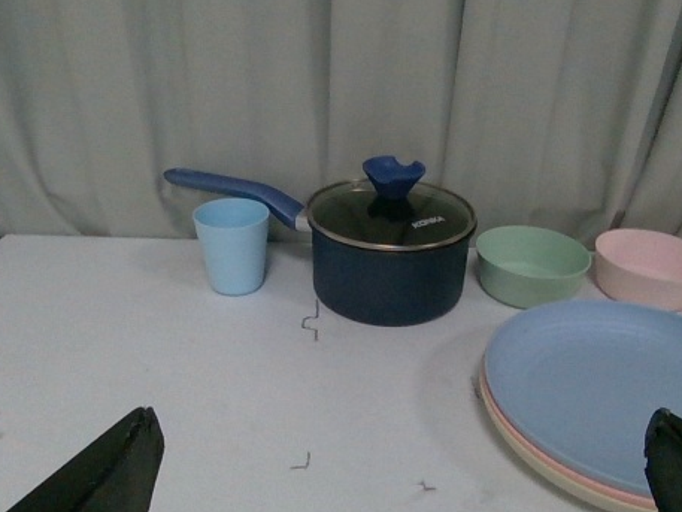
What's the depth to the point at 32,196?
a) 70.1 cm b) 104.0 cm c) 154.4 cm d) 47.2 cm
a
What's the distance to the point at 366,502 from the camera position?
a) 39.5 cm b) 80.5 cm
a
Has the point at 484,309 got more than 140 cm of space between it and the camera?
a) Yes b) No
b
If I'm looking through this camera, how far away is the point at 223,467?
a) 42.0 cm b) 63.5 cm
a
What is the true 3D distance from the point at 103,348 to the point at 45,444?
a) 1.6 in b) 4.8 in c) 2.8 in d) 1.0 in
b
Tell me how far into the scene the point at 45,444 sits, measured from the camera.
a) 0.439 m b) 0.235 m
a
